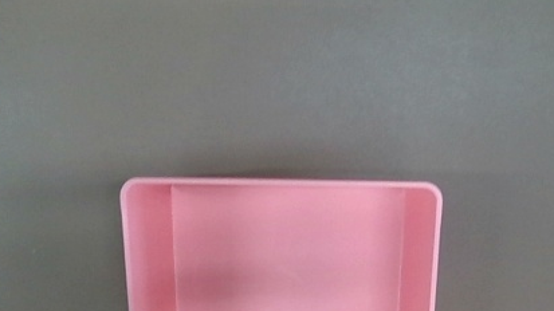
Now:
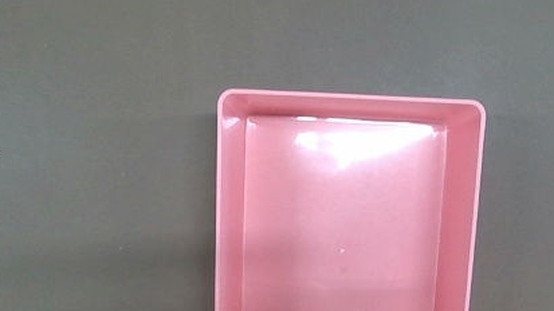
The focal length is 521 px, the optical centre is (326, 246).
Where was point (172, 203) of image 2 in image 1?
[93, 283]
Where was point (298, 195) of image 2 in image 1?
[236, 270]
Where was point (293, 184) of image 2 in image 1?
[229, 258]
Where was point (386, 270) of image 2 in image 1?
out of view
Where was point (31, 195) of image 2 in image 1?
out of view
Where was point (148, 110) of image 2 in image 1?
[55, 180]
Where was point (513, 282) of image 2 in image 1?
out of view
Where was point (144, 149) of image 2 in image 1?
[54, 224]
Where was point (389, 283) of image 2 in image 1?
out of view
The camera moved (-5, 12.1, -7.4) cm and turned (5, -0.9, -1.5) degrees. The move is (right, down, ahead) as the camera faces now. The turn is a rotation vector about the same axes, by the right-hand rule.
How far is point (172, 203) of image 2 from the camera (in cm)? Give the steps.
In image 1: (93, 283)
Lens distortion: small
Corrected for the turn = (93, 283) rotated by (-5, 0.9, 1.5) degrees = (99, 323)
Disparity in y = 323 - 203 = 120 px
Pixels from centre = 323 - 246 = 77 px
Depth = (focal length × move down - pixels from centre × move ahead) / disparity = (521 × 12.1 - 77 × (-7.4)) / 120 = (6304.1 - (-569.8)) / 120 = 6873.9 / 120 = 57.3 cm
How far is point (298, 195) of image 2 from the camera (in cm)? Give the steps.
In image 1: (236, 270)
Lens distortion: small
Corrected for the turn = (236, 270) rotated by (-5, 0.9, 1.5) degrees = (243, 313)
Disparity in y = 313 - 195 = 118 px
Pixels from centre = 313 - 246 = 67 px
Depth = (focal length × move down - pixels from centre × move ahead) / disparity = (521 × 12.1 - 67 × (-7.4)) / 118 = (6304.1 - (-495.8)) / 118 = 6799.9 / 118 = 57.6 cm
